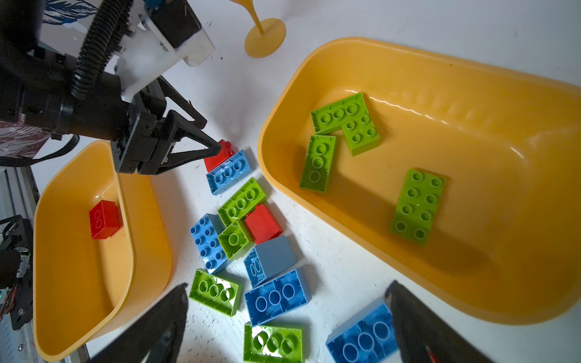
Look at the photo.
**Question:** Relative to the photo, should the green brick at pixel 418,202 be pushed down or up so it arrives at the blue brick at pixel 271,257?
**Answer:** down

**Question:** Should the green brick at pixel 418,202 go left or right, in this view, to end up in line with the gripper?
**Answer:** left

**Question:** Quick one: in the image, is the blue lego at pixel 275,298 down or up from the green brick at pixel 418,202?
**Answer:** down

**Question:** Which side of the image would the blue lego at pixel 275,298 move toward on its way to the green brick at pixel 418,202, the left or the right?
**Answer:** right

